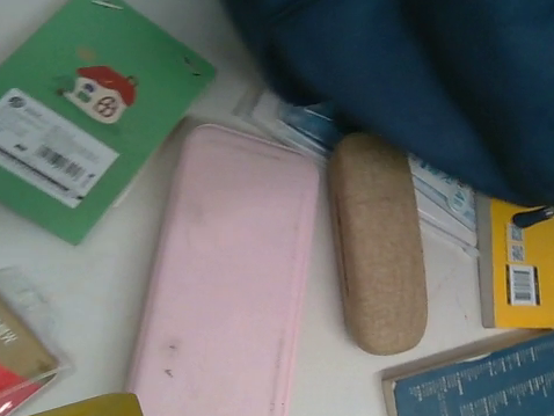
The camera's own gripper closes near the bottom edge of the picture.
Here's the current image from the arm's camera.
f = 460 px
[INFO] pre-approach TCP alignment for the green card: left: 6.3 inches and up: 1.1 inches
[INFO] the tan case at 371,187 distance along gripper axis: 9.1 inches
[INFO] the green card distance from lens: 10.4 inches
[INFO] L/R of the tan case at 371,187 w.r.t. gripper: right
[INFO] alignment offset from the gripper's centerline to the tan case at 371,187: right: 0.6 inches and down: 1.1 inches
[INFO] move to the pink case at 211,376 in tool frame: left: 3.0 inches, down: 4.1 inches and forward: 5.0 inches
